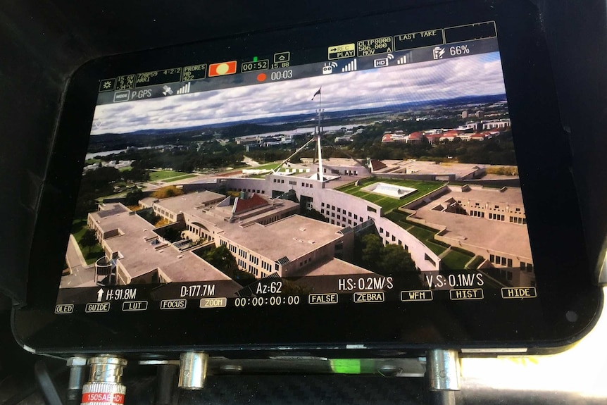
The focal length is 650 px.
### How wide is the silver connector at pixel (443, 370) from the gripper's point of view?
Something like 0.4 inches.

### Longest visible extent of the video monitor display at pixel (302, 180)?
Around 6.3 inches, longest side.

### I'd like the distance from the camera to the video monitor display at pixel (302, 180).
Looks like 9.4 inches.

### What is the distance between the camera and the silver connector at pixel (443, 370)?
Approximately 8.0 inches.

